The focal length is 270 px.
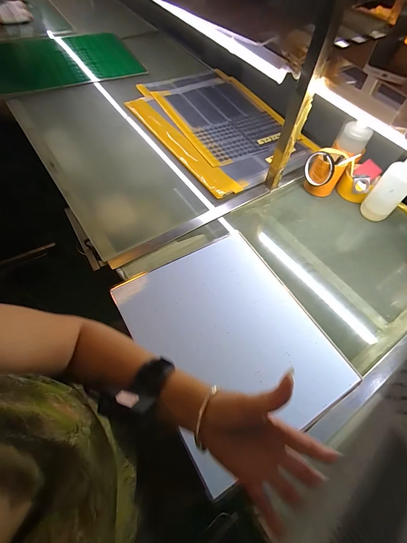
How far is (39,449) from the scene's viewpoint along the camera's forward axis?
0.226 m

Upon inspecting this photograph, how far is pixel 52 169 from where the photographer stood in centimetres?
71.9

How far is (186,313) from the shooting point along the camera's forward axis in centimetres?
55.9

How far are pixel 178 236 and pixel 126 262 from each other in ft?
0.451

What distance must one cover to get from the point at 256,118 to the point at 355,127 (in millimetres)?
353

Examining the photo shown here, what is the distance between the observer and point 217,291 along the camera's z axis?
589mm

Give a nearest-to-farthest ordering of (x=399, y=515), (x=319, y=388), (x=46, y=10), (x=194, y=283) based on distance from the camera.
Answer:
(x=399, y=515), (x=319, y=388), (x=194, y=283), (x=46, y=10)

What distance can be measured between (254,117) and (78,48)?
2.390 feet

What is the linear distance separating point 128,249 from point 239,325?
30.3cm

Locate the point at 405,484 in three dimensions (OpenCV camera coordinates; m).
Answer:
(0.203, 0.214, 0.272)

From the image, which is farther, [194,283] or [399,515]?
[194,283]

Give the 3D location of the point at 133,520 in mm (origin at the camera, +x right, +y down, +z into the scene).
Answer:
(-106, 376, 407)

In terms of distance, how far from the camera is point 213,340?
0.535 m

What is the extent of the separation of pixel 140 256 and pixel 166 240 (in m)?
0.072

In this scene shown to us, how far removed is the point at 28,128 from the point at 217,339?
815mm

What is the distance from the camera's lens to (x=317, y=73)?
52.6 centimetres

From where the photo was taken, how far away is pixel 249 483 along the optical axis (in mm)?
286

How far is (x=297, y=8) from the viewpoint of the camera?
3.355ft

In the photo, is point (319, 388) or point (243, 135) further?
point (243, 135)

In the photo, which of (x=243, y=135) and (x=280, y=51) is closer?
(x=280, y=51)

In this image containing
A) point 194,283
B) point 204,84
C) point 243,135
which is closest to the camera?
point 194,283

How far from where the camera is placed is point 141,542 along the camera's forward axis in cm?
42.4

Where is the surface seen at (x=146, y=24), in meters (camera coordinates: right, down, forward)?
(-0.276, -1.193, 1.303)
